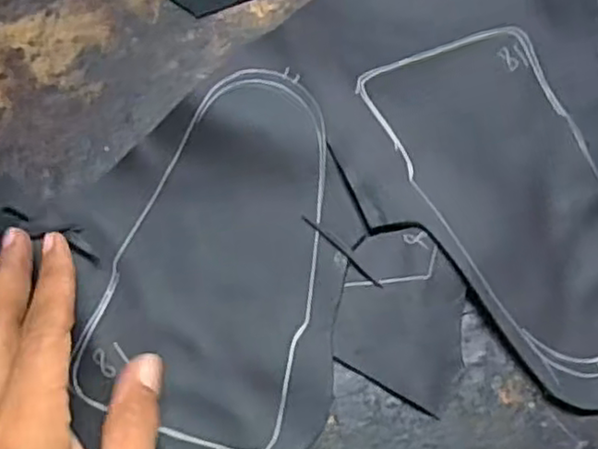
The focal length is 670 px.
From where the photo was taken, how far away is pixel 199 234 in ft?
1.028

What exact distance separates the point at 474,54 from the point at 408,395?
171 mm

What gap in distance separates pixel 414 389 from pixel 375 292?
44mm

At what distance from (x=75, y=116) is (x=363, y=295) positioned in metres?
0.168

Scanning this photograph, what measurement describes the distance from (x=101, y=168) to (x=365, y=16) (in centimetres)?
15.6

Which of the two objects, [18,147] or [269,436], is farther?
[18,147]

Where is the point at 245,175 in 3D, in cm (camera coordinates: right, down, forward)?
(-2.5, -2.3, 31.6)

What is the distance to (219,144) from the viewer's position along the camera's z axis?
12.48 inches

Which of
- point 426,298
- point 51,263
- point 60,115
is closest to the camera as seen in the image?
point 51,263

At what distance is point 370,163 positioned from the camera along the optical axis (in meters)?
0.312

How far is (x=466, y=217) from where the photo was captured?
310 mm

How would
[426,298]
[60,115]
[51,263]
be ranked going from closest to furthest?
1. [51,263]
2. [426,298]
3. [60,115]

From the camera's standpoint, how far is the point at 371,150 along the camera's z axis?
1.031ft

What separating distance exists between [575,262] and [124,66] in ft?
0.788

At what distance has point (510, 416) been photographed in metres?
0.297

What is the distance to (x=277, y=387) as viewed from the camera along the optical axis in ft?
0.964

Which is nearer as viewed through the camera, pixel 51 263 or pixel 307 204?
pixel 51 263

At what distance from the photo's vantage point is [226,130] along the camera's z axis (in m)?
0.316

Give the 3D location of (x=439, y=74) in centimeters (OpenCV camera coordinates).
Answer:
(7.0, -7.5, 33.6)

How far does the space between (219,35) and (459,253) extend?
166 millimetres

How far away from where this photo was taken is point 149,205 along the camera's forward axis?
0.316 meters

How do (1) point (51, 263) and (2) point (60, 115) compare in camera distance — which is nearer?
(1) point (51, 263)

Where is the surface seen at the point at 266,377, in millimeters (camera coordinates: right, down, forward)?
(-14, 66, 295)
